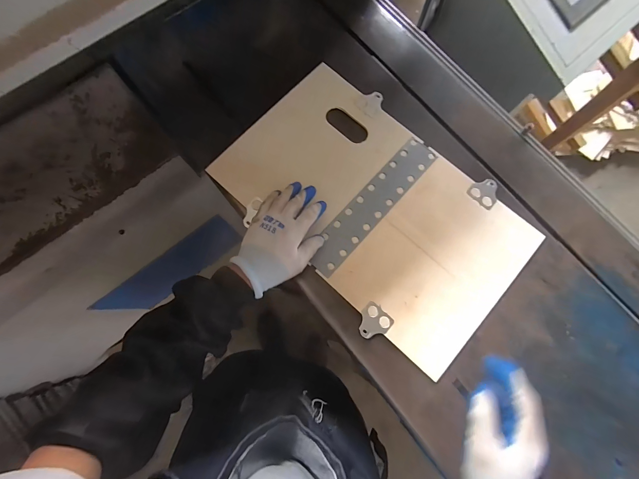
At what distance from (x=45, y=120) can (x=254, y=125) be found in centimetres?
40.3

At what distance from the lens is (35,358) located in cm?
84.1

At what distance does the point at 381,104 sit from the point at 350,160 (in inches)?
5.17

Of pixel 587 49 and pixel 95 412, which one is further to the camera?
pixel 587 49

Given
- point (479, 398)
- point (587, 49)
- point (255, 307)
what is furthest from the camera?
point (255, 307)

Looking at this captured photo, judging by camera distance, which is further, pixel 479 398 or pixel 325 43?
pixel 325 43

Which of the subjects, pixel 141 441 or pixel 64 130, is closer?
pixel 141 441

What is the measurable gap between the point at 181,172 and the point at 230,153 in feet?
0.484

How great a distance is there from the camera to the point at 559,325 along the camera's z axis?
0.473 meters

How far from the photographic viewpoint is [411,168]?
1.706ft

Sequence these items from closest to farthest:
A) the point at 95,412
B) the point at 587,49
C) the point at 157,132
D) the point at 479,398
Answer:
the point at 95,412
the point at 479,398
the point at 157,132
the point at 587,49

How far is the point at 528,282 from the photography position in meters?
0.483

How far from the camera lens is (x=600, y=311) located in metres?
0.477

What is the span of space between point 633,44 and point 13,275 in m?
1.819

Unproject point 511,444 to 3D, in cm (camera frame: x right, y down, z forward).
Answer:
(21.1, 22.5, 32.0)

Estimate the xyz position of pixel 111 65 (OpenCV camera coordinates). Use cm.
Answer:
(-40.8, -34.3, 57.5)

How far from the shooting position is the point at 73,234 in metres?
0.519

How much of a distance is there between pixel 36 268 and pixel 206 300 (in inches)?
15.77

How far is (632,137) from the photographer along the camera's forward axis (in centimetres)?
164.3

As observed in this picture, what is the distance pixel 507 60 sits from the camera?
759 millimetres

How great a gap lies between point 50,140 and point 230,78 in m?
0.351

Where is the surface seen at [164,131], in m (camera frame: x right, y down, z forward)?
(-0.284, -0.199, 0.536)

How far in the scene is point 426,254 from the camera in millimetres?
487
